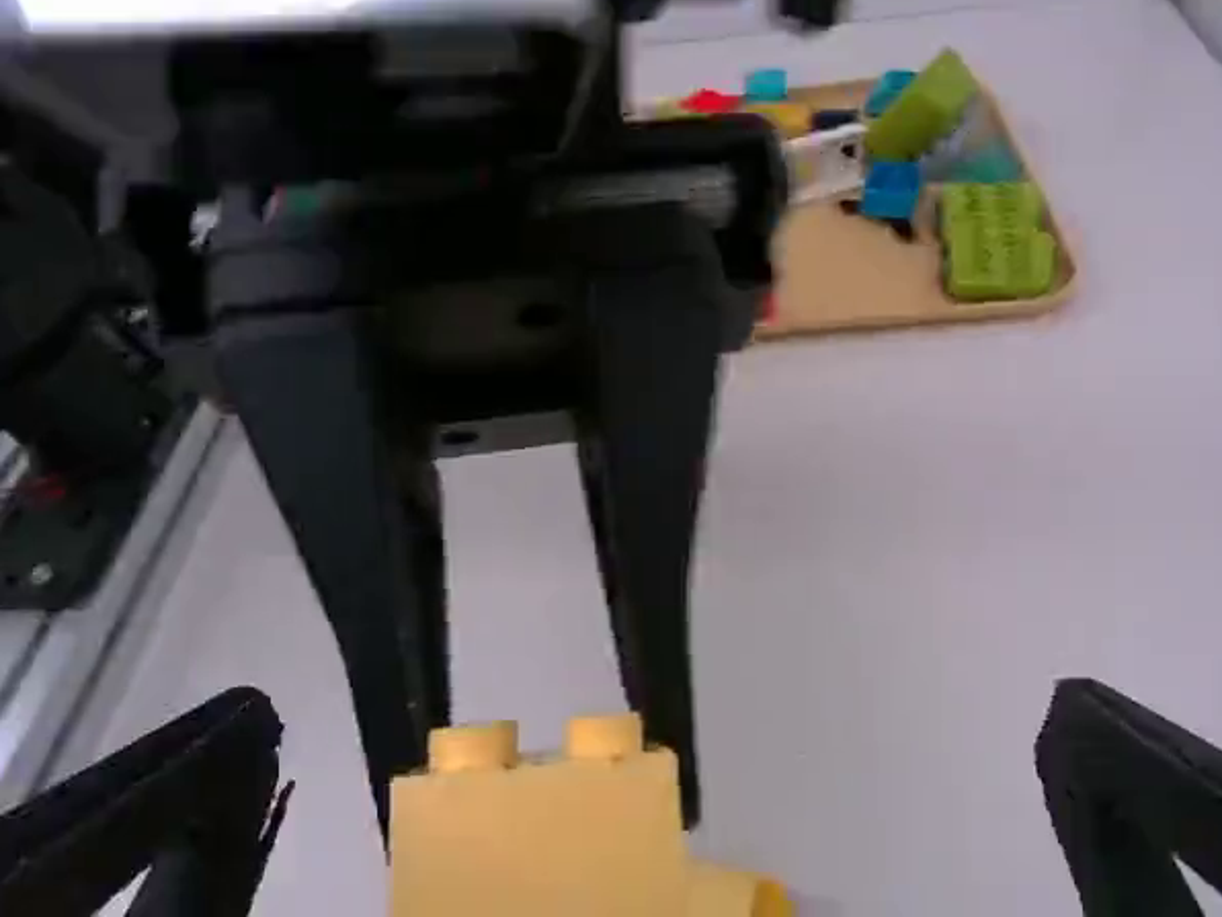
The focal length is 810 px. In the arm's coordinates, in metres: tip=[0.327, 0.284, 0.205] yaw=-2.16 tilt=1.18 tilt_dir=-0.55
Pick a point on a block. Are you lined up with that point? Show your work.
Block: pixel (538, 844)
Spot straight below the gripper: (667, 739)
Offset right in the image ~ -0.014 m
Offset up in the image ~ -0.012 m
Image right, in the arm's axes = (cos(yaw), sin(yaw)) = (cos(-2.16), sin(-2.16)) = (-0.556, -0.831)
Image up, in the arm's axes = (-sin(yaw), cos(yaw)) = (0.831, -0.556)
Move = offset right * image right + offset up * image up = -0.014 * (-0.556, -0.831) + (-0.012) * (0.831, -0.556) = (-0.002, 0.018) m
New position = tip + move = (0.327, 0.284) + (-0.002, 0.018) = (0.325, 0.302) m
Distance to move = sqrt((-0.002)**2 + 0.018**2) = 0.018 m
Lined up (within 0.02 m)? 0.018 < 0.02, so yes
